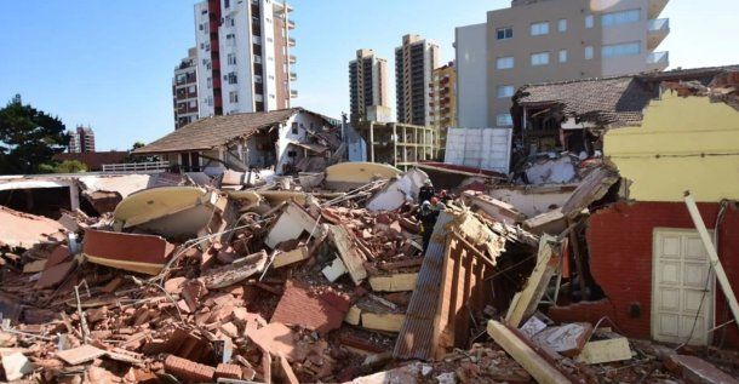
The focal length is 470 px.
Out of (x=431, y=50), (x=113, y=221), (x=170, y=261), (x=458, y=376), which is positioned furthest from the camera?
(x=431, y=50)

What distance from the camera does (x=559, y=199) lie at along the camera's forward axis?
1217 cm

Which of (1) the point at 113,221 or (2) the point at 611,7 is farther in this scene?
(2) the point at 611,7

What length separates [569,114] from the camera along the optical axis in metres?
20.3

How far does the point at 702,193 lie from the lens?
251 inches

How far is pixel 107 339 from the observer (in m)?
7.50

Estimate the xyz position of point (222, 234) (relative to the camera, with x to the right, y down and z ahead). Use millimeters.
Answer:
(-3271, 942, 10375)

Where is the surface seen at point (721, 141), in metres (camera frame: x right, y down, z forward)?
(4.67, -0.68, 6.20)

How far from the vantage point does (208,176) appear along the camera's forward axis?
2545 cm

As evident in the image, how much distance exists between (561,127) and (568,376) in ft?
57.0

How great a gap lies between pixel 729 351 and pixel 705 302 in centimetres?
66

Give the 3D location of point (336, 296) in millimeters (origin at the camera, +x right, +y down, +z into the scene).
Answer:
(-568, 1776, 7957)

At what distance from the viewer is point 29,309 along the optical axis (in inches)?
378

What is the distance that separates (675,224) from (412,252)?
4.38 meters

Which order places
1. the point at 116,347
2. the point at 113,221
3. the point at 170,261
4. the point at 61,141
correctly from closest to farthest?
1. the point at 116,347
2. the point at 170,261
3. the point at 113,221
4. the point at 61,141

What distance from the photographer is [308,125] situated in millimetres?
30984

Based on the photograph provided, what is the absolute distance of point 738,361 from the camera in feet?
19.5

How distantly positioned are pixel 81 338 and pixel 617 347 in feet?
26.5

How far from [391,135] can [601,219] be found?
106ft

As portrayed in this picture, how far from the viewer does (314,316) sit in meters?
7.70

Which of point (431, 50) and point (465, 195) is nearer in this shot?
point (465, 195)

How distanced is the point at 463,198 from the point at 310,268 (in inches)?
192

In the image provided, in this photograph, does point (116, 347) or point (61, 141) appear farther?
point (61, 141)
